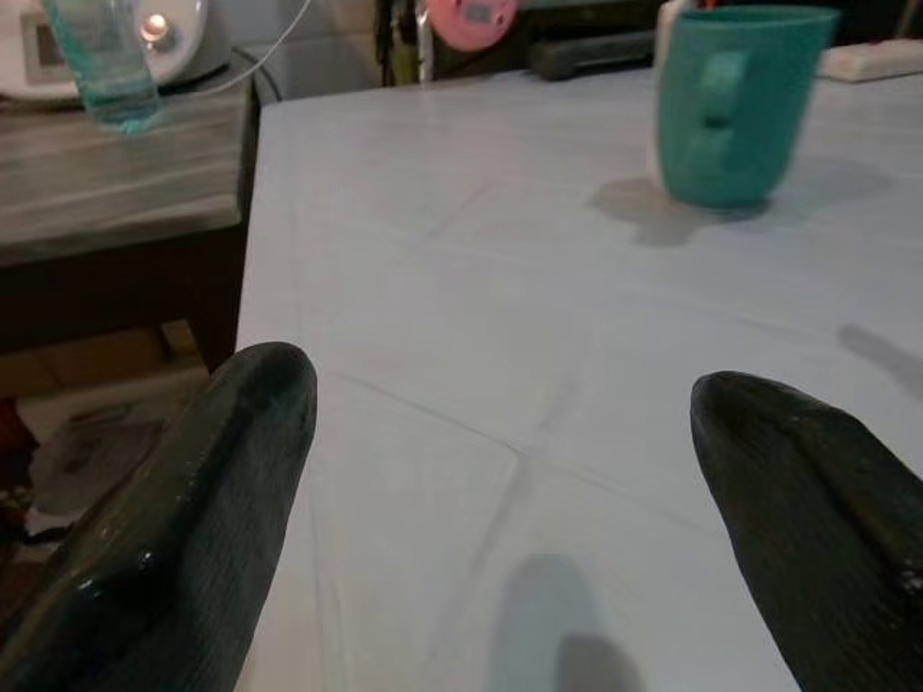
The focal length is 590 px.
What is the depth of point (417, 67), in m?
0.729
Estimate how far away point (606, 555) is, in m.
0.154
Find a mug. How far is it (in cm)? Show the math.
Location: (733, 103)
Endpoints: (657, 71), (803, 122)
Apparent span = √((803 − 657)² + (122 − 71)²) = 155 px
Physical span ≈ 7.8 cm
Distance = focal length × physical span / apparent span = 590 × 7.8 / 155 = 29.7 cm
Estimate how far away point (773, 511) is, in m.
0.075
